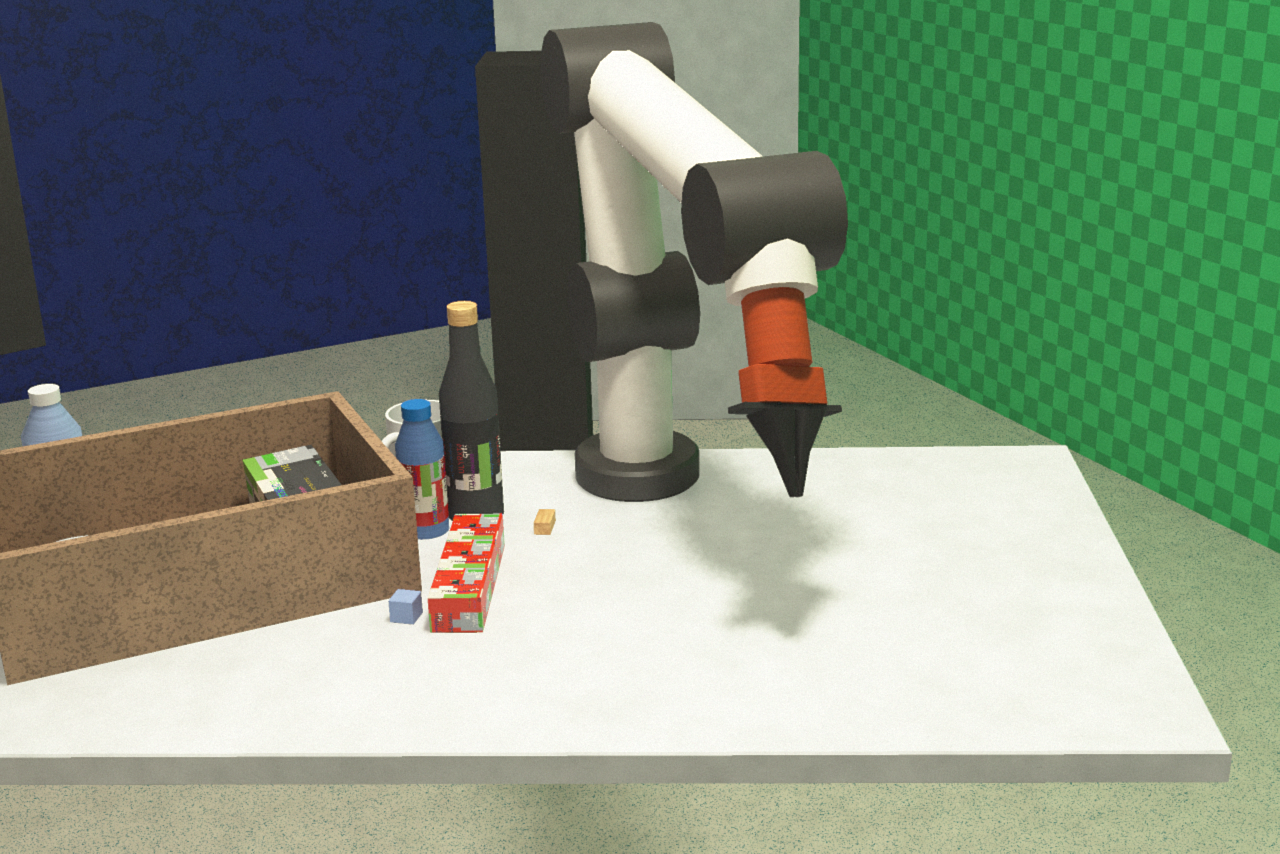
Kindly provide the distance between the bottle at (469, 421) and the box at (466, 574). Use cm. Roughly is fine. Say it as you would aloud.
Twenty centimetres.
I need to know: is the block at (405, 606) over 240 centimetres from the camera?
No.
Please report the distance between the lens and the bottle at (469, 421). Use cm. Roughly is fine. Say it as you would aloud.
One hundred sixty-eight centimetres.
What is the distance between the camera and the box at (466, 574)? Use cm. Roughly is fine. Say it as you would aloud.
One hundred fifty-four centimetres.
